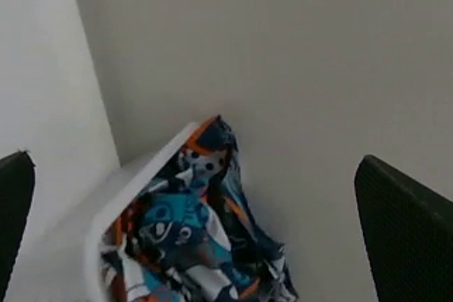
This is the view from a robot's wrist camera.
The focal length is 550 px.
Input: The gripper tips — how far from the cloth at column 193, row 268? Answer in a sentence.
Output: The gap is 44.3cm.
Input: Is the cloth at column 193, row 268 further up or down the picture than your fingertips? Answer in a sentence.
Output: The cloth at column 193, row 268 is further down in the picture.
